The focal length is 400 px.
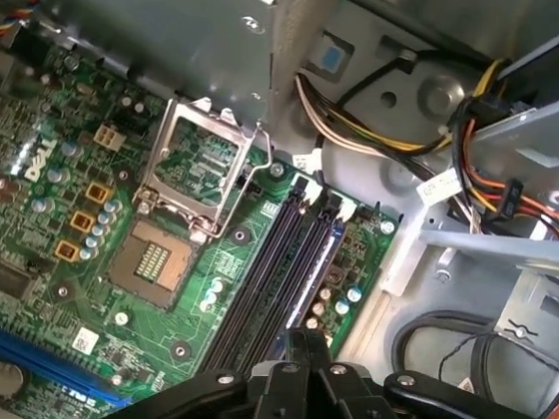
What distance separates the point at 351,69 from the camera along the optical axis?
241 mm

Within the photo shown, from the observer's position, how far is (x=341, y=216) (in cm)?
21.7

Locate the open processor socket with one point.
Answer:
[193, 170]

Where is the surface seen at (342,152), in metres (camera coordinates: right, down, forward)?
(0.038, -0.035, 0.240)

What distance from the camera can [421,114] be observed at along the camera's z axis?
0.798 ft

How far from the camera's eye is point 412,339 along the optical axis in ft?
0.806

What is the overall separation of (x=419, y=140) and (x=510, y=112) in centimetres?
7.5

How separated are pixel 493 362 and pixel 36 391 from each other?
275 mm

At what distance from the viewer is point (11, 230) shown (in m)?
0.223

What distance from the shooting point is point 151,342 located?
22.5 cm

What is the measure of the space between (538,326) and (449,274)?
0.197 feet

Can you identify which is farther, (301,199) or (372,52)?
(372,52)

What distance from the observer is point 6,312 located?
0.222 meters

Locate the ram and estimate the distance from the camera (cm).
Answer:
[319, 264], 20.5 cm

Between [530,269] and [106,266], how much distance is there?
0.222 metres

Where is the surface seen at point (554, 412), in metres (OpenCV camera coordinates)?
(0.131, 0.097, 0.184)

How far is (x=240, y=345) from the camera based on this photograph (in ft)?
0.726
